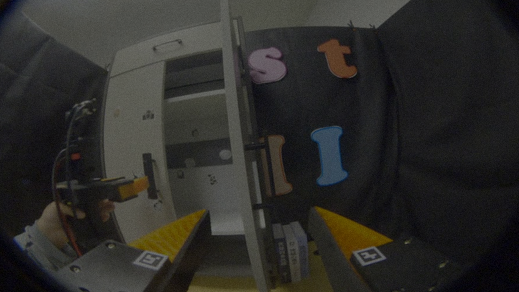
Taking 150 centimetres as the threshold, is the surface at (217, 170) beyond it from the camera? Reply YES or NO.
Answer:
NO.
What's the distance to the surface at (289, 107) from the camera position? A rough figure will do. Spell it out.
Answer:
Eighty-four centimetres.
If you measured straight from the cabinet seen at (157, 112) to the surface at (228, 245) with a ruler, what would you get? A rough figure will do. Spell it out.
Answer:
Seventy-eight centimetres.
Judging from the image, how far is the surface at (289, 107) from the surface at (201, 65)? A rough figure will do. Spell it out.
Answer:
Forty-five centimetres.
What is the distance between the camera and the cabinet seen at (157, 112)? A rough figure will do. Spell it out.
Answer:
Forty-six centimetres.
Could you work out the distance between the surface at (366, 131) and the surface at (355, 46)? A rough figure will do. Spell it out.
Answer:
Fifty-five centimetres.
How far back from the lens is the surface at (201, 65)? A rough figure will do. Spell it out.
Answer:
Fifty-nine centimetres.
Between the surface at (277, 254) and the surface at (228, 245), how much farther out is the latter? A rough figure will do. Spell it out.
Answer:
Thirty-one centimetres.
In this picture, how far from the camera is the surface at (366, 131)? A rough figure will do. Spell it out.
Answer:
Seventy-eight centimetres.
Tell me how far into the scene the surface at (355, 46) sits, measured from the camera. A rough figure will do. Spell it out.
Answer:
Eighty centimetres.
